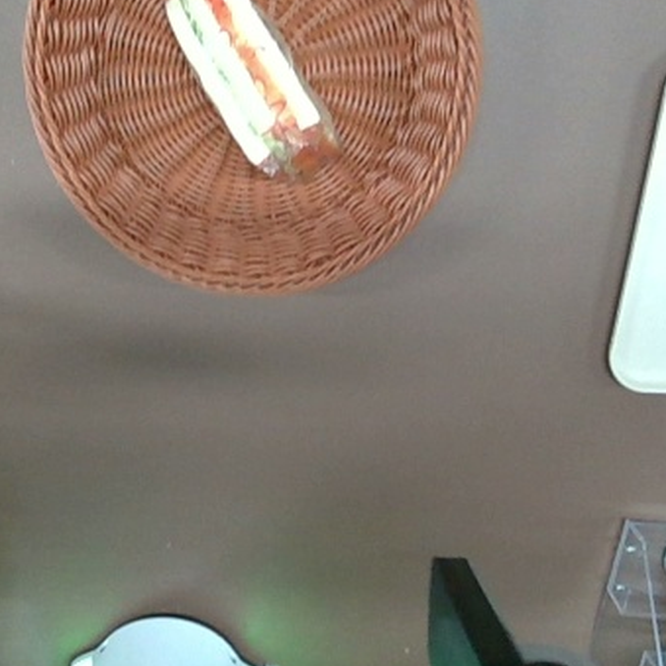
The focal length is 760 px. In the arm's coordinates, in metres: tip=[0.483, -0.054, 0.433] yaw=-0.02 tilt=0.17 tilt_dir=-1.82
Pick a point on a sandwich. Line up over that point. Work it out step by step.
Sandwich: at (248, 65)
Where the gripper would land: (270, 209)
Gap right in the image ≈ -0.009 m
Gap up in the image ≈ 0.101 m
Image right, in the arm's axes = (cos(yaw), sin(yaw)) = (cos(-0.02), sin(-0.02)) = (1.000, -0.020)
Image up, in the arm's axes = (-sin(yaw), cos(yaw)) = (0.020, 1.000)
Move = gap right × image right + gap up × image up = -0.009 × (1.000, -0.020) + 0.101 × (0.020, 1.000) = (-0.007, 0.101) m
Target = tip + move = (0.483, -0.054) + (-0.007, 0.101) = (0.476, 0.047) m
Length of the move = √((-0.007)² + 0.101²) = 0.101 m
Lined up before moving (within 0.02 m)? 0.101 ≥ 0.02, so no
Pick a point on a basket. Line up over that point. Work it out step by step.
Basket: at (107, 177)
Where the gripper would land: (270, 209)
Gap right in the image ≈ -0.114 m
Gap up in the image ≈ 0.028 m
Image right, in the arm's axes = (cos(yaw), sin(yaw)) = (cos(-0.02), sin(-0.02)) = (1.000, -0.020)
Image up, in the arm's axes = (-sin(yaw), cos(yaw)) = (0.020, 1.000)
Move = gap right × image right + gap up × image up = -0.114 × (1.000, -0.020) + 0.028 × (0.020, 1.000) = (-0.113, 0.030) m
Target = tip + move = (0.483, -0.054) + (-0.113, 0.030) = (0.370, -0.024) m
Length of the move = √((-0.113)² + 0.030²) = 0.117 m
Lined up before moving (within 0.02 m)? 0.117 ≥ 0.02, so no
